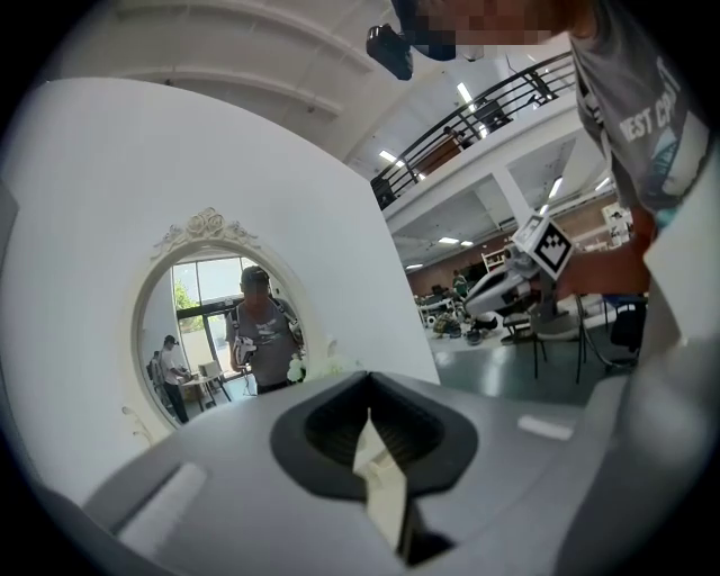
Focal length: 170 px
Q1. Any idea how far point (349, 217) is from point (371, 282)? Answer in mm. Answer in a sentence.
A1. They're about 359 mm apart.

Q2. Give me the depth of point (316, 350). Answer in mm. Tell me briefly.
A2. Close to 478 mm.

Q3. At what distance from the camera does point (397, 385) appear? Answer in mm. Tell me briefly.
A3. Close to 85 mm.

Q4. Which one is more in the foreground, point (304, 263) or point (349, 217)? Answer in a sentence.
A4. The nearer one is point (304, 263).

